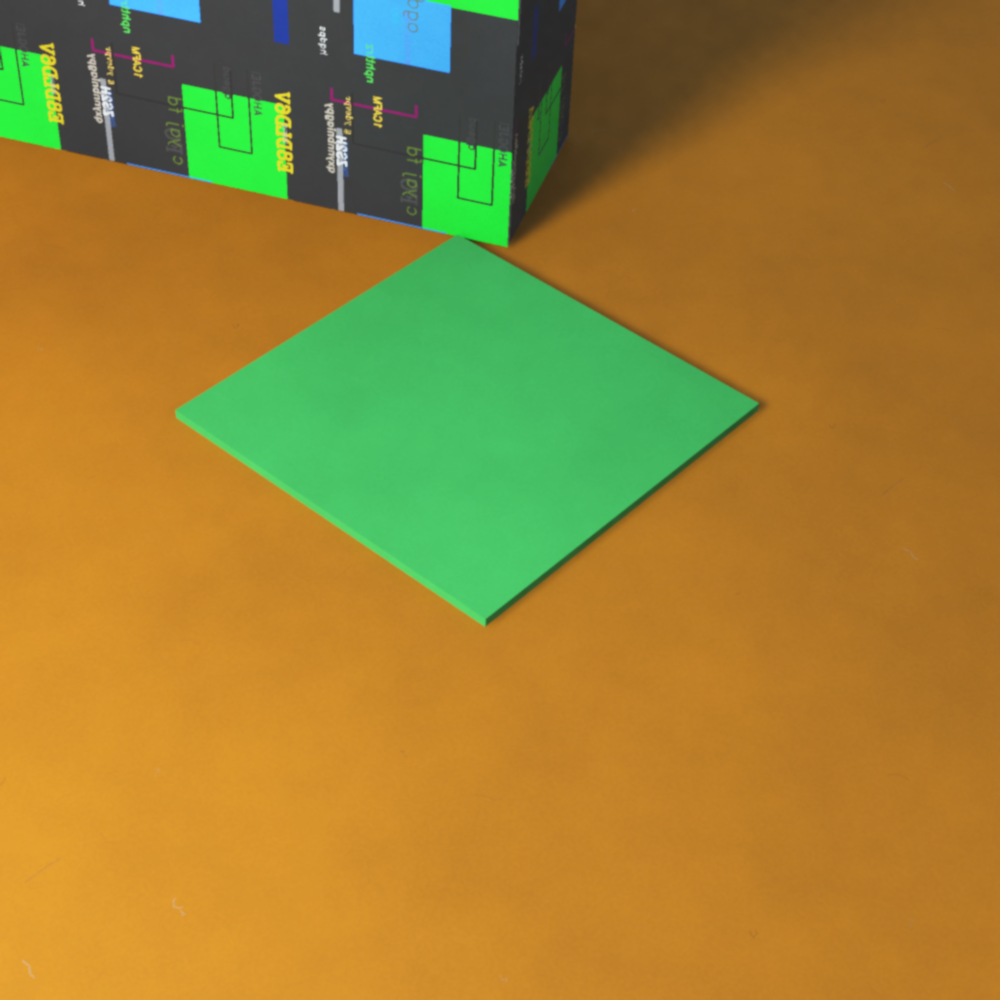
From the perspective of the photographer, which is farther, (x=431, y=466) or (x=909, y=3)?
(x=909, y=3)

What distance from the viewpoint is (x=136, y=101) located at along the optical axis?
0.58 metres

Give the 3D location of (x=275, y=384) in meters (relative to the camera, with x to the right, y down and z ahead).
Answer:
(-0.058, -0.030, 0.524)

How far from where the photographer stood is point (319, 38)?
547 millimetres

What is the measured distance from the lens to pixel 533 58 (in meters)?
0.55

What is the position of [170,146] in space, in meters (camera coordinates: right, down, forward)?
(-0.095, -0.102, 0.588)

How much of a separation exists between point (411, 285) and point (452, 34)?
0.224ft

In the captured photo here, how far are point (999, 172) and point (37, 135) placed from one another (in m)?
0.29

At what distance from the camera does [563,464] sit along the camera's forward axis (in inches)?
19.90

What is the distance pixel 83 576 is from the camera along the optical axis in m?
0.47

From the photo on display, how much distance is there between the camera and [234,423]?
51.2 centimetres

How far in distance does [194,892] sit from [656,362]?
19.9 cm

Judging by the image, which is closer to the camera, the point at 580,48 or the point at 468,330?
the point at 468,330

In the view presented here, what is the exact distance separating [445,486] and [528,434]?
29 mm

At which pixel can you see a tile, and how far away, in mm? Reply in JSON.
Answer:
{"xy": [468, 423], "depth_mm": 515}

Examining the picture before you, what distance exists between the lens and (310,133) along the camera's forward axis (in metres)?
0.57

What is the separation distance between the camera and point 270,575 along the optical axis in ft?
1.57

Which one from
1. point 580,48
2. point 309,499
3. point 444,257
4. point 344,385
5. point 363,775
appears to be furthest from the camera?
point 580,48
